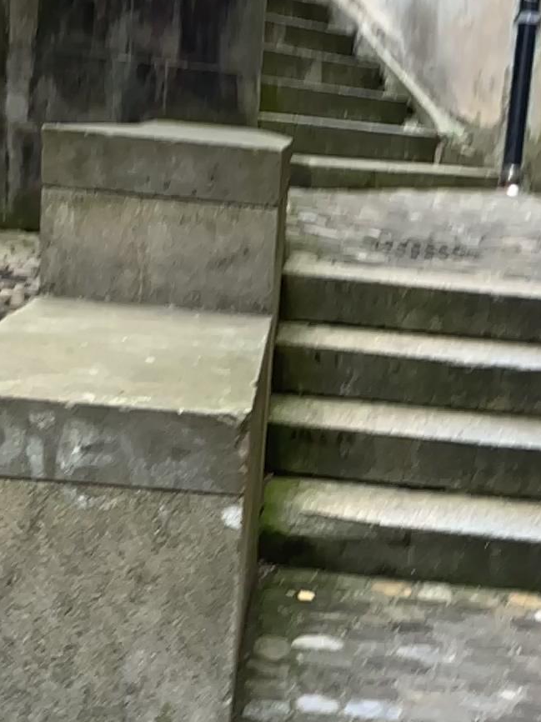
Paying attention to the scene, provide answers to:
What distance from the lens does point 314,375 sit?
3665 millimetres

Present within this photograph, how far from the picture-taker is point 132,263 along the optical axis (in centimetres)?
280

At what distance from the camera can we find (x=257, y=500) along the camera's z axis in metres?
3.29

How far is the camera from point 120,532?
1908 millimetres

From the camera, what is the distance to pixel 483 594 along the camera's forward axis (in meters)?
3.01

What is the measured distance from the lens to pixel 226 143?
2.84 meters

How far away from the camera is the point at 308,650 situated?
104 inches

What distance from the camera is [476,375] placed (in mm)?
3669

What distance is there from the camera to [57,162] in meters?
2.86

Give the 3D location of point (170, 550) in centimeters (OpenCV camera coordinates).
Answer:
(-14, 27, 190)

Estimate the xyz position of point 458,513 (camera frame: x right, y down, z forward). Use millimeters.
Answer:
(464, 376, 3253)
